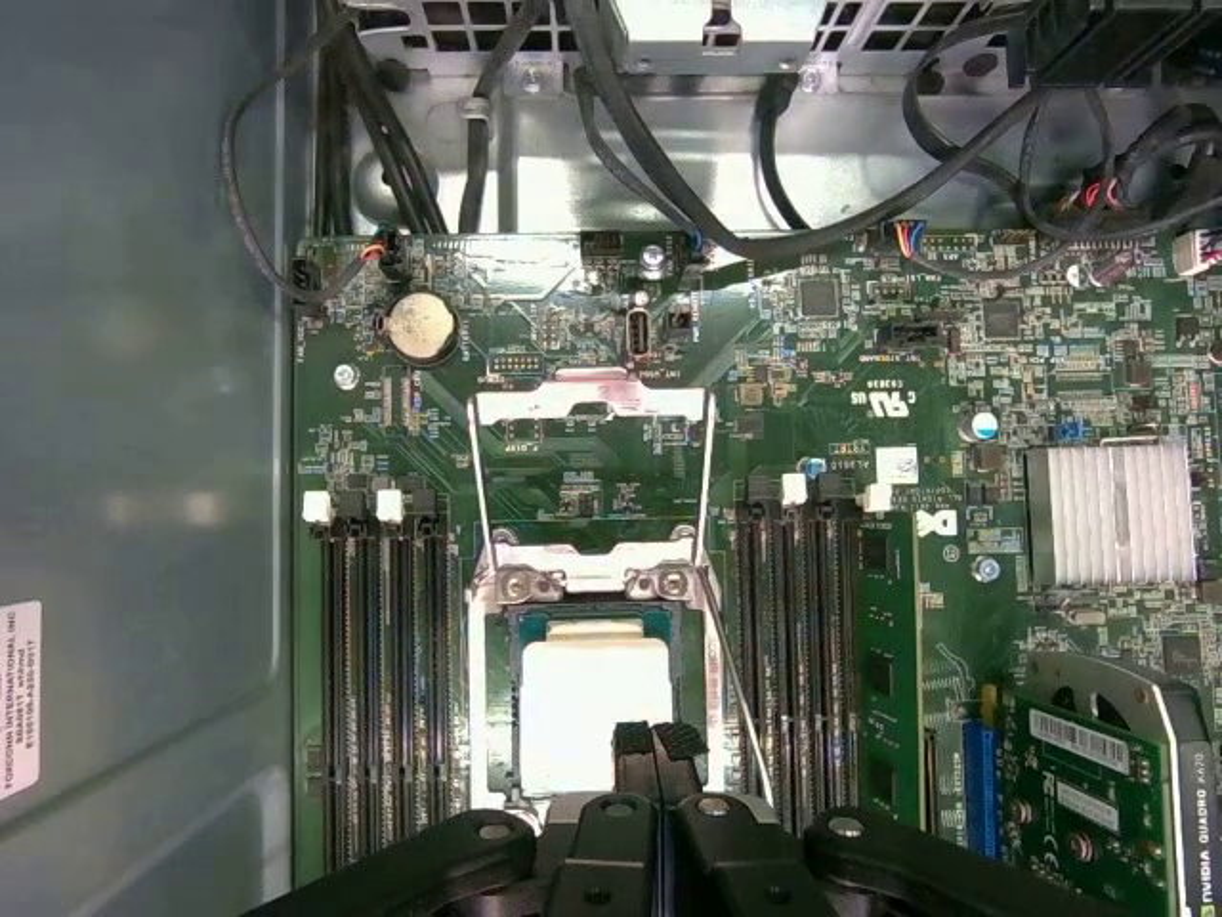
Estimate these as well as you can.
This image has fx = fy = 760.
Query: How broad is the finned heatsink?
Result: Around 4.4 cm
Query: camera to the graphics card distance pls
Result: Around 17.4 cm
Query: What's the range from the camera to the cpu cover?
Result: Around 22.5 cm
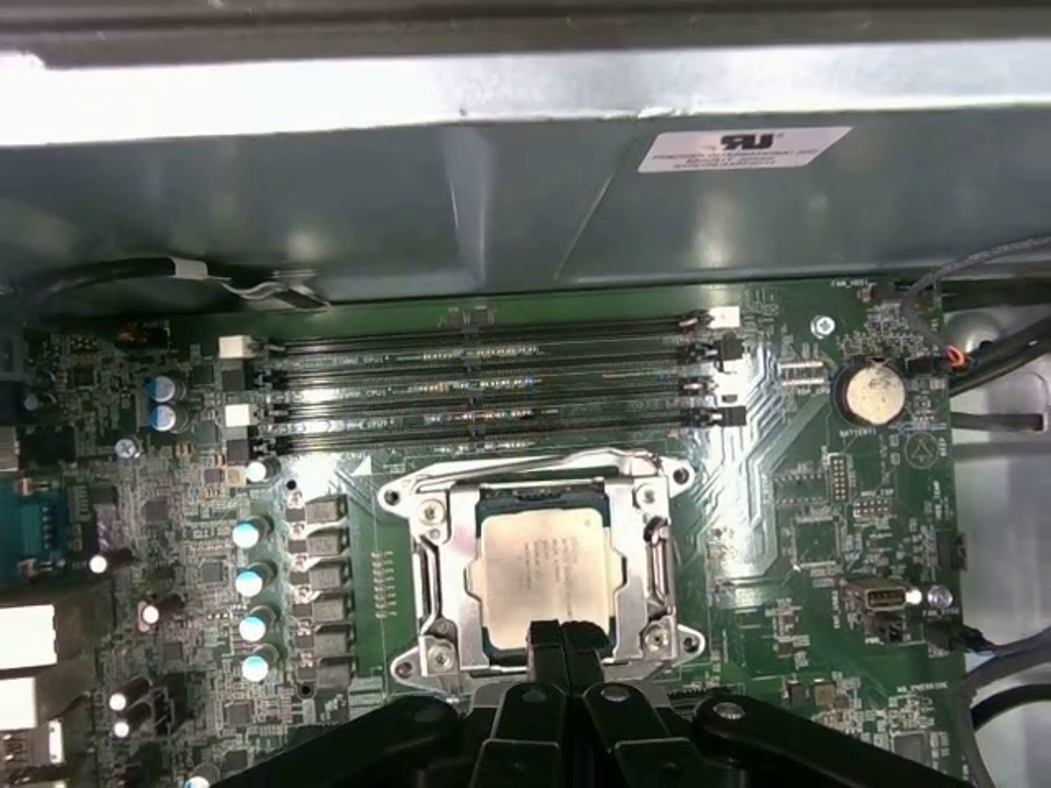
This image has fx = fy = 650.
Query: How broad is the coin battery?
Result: Around 2.4 cm
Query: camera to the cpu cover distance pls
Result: Around 20.4 cm
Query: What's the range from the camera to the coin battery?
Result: Around 21.3 cm
